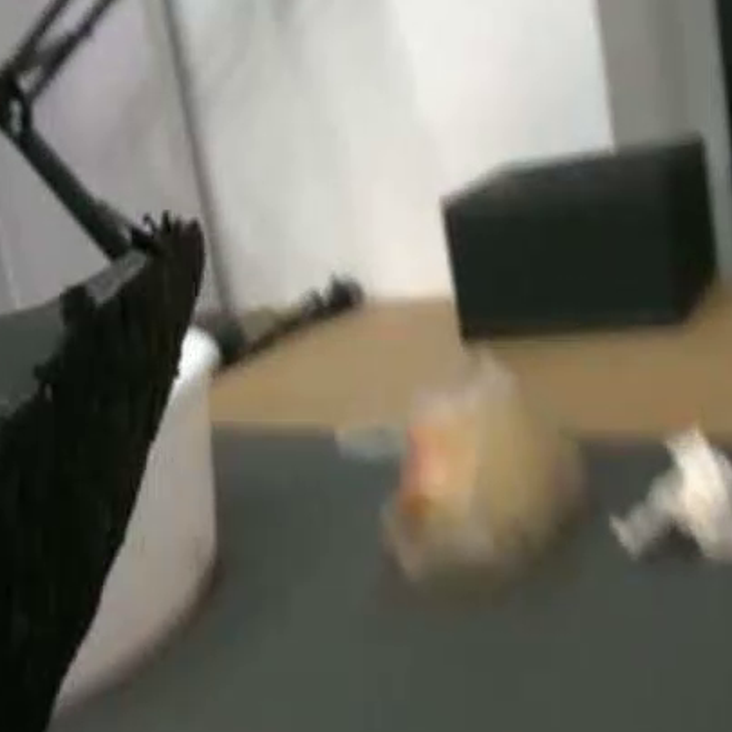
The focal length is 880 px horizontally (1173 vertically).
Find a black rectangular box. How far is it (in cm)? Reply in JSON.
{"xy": [593, 241], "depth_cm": 68.3}
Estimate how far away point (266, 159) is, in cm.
102.6
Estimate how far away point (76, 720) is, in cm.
41.9
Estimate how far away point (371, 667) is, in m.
0.41
